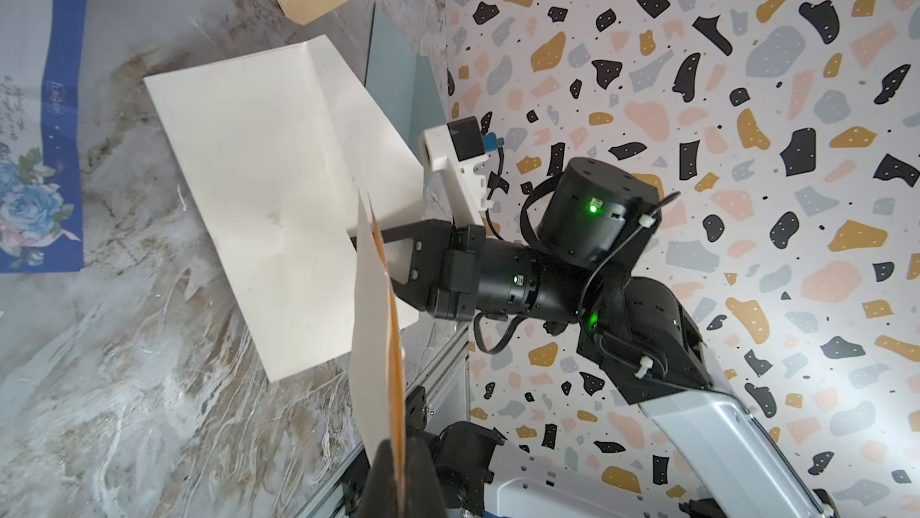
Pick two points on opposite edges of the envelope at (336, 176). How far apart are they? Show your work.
Actual size ≈ 15.5 cm
Opposite edges: (208, 231), (407, 147)
Size in pixels = √((407 − 208)² + (231 − 147)²) = 216 px
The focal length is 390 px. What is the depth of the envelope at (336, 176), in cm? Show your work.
Depth = focal length × actual size ÷ size in pixels = 390 × 15.5 ÷ 216 = 28.0 cm
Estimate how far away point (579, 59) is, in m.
0.599
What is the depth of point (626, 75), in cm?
57.9
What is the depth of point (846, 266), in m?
0.521
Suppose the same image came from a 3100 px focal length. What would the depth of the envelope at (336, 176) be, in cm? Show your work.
Depth = focal length × actual size ÷ size in pixels = 3100 × 15.5 ÷ 216 = 222.5 cm
